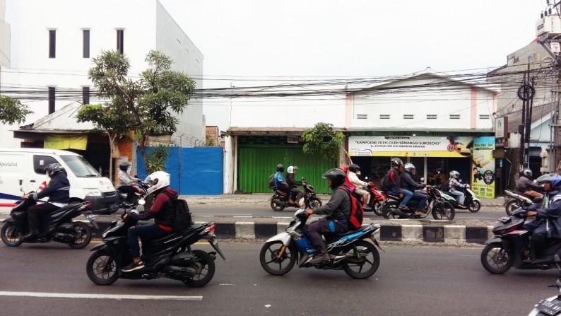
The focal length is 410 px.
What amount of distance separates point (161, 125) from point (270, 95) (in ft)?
17.8

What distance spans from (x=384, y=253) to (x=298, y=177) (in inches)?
455

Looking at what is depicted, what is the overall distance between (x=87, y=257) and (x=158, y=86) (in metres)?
8.91

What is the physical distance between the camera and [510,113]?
26.1m

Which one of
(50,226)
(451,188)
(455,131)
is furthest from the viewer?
(455,131)

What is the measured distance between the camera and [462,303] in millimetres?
4641

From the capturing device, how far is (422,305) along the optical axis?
4.58 meters

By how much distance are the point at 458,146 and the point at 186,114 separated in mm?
17724

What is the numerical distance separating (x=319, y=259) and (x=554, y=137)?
13460mm

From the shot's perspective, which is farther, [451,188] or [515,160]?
[515,160]

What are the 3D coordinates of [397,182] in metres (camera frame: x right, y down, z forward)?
(2.93, 0.62, 10.23)

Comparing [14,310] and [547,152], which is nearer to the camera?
[14,310]

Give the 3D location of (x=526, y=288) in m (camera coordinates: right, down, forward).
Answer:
(3.14, 1.67, 5.21)

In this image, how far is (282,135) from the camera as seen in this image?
60.5 ft

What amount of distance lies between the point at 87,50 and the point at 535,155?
77.0 ft

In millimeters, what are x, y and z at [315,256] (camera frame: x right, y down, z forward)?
(469, 1325, 5465)

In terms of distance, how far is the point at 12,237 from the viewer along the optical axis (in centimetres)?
733

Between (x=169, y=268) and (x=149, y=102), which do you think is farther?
(x=149, y=102)

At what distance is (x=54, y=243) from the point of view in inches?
305

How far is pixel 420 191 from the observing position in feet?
33.5

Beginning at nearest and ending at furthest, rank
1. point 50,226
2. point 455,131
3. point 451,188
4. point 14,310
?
point 14,310 < point 50,226 < point 451,188 < point 455,131

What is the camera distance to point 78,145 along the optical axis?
17.8 metres

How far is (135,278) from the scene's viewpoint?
5129mm
